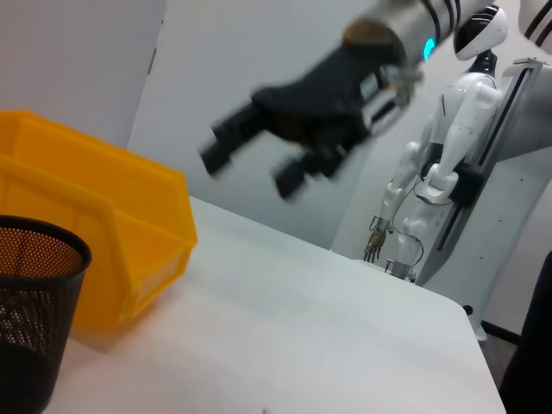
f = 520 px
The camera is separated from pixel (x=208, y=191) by 36.4 inches.
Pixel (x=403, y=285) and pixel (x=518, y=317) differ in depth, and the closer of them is pixel (x=403, y=285).
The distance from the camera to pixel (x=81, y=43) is 25.4 inches.
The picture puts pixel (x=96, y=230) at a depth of 15.5 inches.
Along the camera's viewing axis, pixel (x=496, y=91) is 69.9 inches out.
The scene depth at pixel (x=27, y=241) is 13.9 inches.
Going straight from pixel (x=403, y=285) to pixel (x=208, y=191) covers 14.4 inches.
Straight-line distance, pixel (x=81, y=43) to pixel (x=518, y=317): 96.7 inches.
